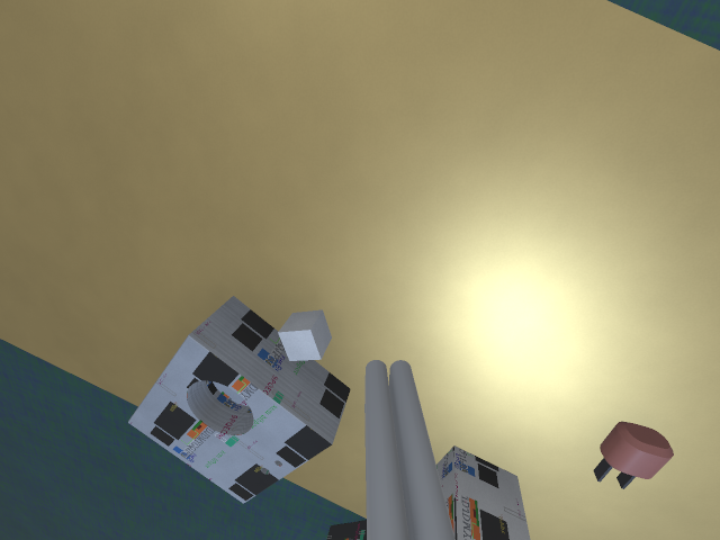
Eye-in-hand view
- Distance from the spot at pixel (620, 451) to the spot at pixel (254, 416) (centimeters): 19.5
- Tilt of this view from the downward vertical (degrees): 29
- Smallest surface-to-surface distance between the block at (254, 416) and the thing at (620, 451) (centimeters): 14.5
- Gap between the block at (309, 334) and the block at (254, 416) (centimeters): 0.7
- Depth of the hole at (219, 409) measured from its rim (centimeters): 2.2
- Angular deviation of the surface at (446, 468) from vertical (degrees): 0
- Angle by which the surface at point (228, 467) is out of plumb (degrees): 90
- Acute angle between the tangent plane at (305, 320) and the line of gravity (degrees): 0
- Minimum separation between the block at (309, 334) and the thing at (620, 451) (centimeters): 16.1
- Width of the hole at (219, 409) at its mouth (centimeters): 4.2
